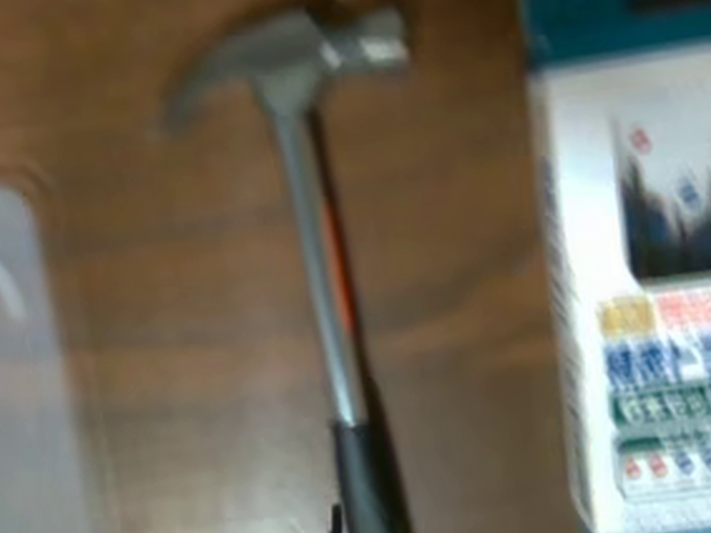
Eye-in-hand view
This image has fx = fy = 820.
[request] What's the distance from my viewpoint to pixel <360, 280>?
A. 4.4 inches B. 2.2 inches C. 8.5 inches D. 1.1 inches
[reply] C. 8.5 inches
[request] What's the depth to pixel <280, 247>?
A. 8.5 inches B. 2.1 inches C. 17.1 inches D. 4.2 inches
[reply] A. 8.5 inches
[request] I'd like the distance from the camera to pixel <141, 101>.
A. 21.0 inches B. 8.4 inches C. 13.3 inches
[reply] B. 8.4 inches
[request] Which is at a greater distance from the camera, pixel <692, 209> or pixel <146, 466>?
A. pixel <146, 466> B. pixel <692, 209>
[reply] A. pixel <146, 466>
